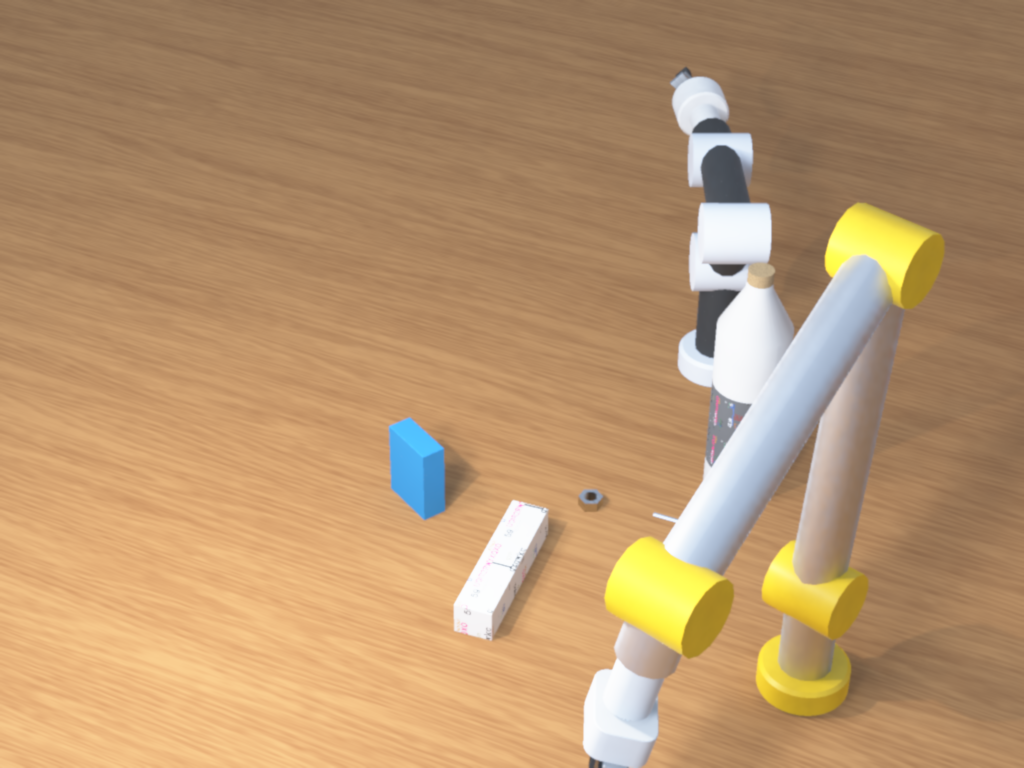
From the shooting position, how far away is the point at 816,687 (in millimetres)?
2069

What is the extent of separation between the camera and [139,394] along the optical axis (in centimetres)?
252.0

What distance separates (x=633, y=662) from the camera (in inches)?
66.48

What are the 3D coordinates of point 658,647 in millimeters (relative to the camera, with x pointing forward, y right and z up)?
(1672, 125, -225)

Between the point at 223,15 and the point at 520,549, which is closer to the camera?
the point at 520,549

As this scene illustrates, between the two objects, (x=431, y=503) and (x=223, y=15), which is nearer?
(x=431, y=503)

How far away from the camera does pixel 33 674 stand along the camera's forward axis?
2121mm

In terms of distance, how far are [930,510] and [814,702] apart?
15.23 inches

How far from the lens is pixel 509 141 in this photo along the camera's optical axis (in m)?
3.045

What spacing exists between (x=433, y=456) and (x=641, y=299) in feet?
1.773

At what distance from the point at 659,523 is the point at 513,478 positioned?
191 mm

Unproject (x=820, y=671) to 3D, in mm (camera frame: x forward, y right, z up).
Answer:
(2072, 326, -304)

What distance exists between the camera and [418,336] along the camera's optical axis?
2.628 m

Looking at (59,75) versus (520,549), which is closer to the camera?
(520,549)

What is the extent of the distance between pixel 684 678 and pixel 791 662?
4.90 inches

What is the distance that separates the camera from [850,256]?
1807mm

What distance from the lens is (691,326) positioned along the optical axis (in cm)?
265.3
